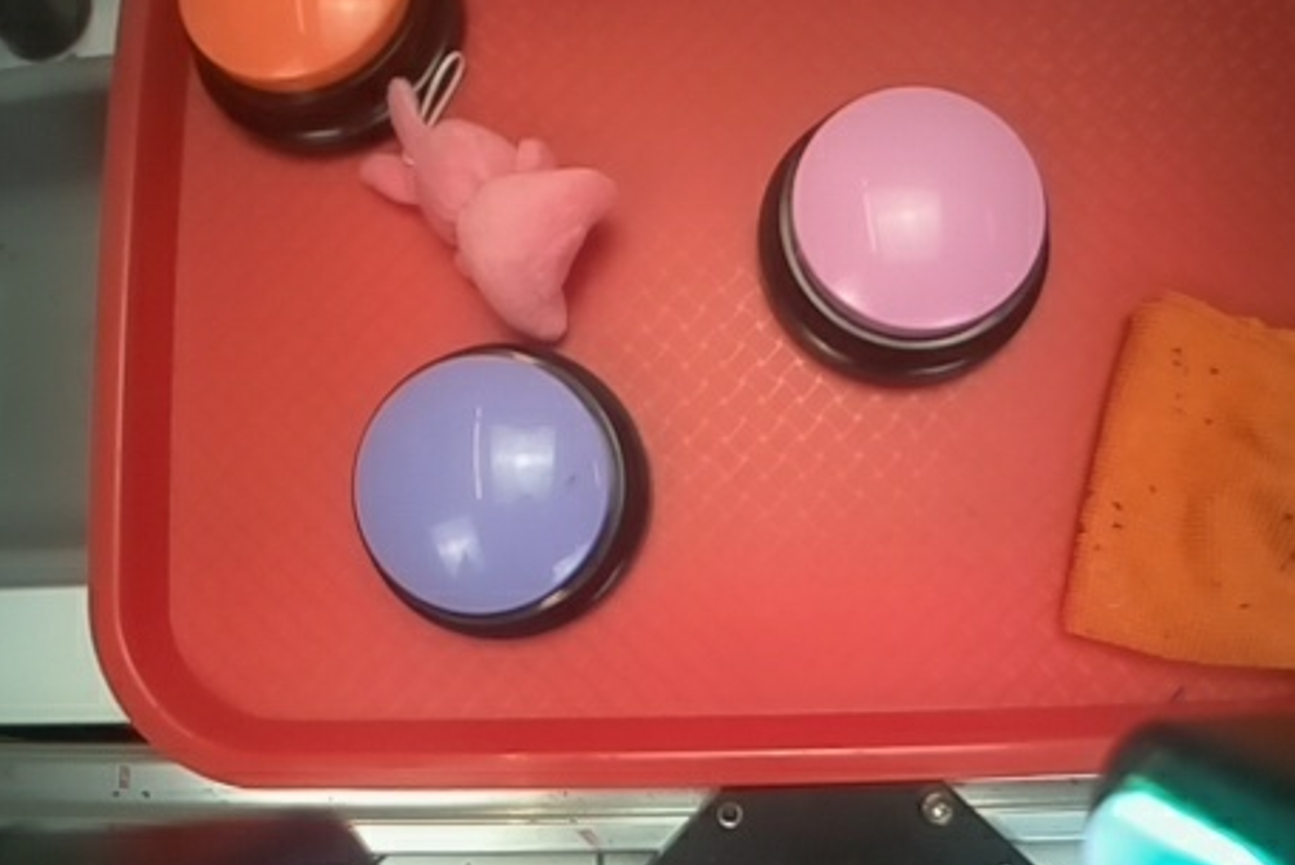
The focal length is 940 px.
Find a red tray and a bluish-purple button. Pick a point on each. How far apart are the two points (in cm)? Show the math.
Red tray: pixel (746, 744), depth ≈ 27.7 cm
Bluish-purple button: pixel (491, 477), depth ≈ 25.9 cm
Gap in the image plane ≈ 10.5 cm
Depth gap = 27.7 - 25.9 = 1.8 cm
Straight-line distance = sqrt(gap in the image plane^2 + depth gap^2) = sqrt(10.5^2 + 1.8^2) = 10.7 cm
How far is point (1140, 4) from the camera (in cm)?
30.5
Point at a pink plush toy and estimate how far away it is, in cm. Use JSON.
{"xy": [502, 211], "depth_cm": 25.7}
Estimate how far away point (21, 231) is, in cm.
29.5
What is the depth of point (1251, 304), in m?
0.30
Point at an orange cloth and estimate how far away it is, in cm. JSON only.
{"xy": [1253, 494], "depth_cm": 27.4}
